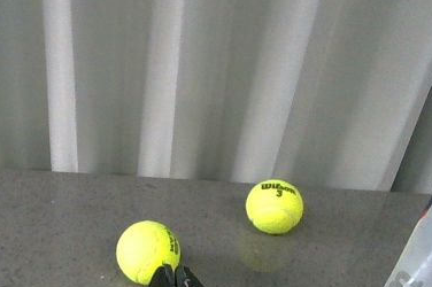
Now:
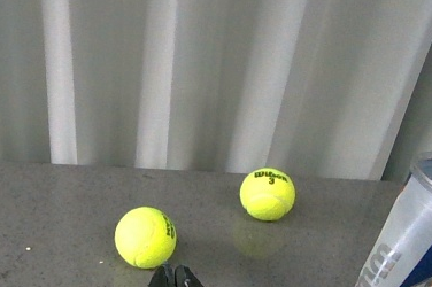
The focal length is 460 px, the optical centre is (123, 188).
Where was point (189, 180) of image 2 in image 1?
[193, 190]
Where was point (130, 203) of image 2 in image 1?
[132, 214]
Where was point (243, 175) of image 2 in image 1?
[248, 185]
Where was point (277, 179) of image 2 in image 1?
[285, 192]
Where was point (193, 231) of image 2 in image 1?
[197, 244]
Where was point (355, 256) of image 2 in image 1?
[366, 273]
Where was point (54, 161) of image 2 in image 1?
[54, 169]
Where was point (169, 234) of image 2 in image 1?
[173, 250]
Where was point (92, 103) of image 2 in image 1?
[94, 110]
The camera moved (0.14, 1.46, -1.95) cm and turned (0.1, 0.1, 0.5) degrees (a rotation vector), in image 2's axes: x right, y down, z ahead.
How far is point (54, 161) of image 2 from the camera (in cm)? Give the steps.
Same point in image 1: (54, 169)
Lens distortion: small
With the camera's turn undone = (54, 169) rotated by (-0.1, -0.1, -0.5) degrees = (53, 170)
Disparity in y = 170 - 161 = 9 px, too small to triangulate
Depth by eye ≈ 72.7 cm
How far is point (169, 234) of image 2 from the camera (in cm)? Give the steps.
Same point in image 1: (173, 250)
Lens distortion: small
With the camera's turn undone = (173, 250) rotated by (-0.1, -0.1, -0.5) degrees = (173, 250)
Disparity in y = 250 - 234 = 16 px
Pixels from centre = 250 - 188 = 62 px
Depth = (focal length * move down - pixels from centre * move ahead) / disparity = (460 * 1.46 - 62 * (-1.95)) / 16 = (671.6 - (-120.9)) / 16 = 792.5 / 16 = 49.5 cm
